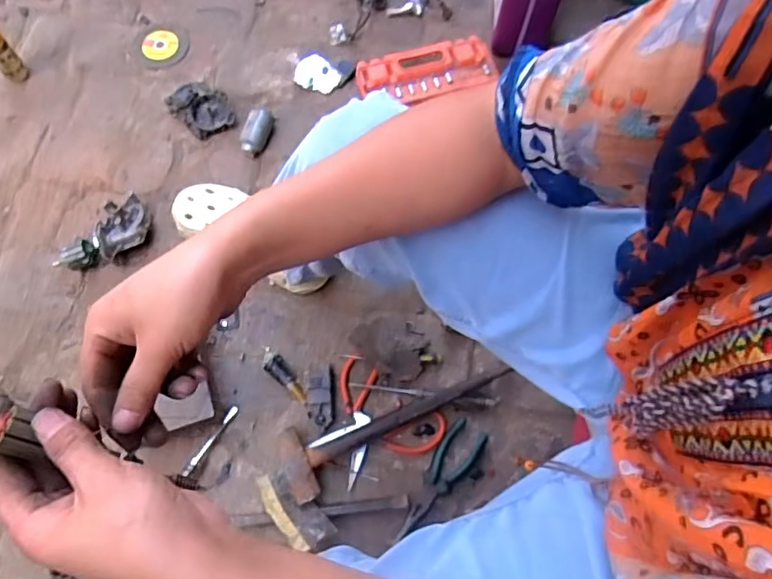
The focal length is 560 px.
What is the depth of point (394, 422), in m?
0.78
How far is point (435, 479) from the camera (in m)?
0.78
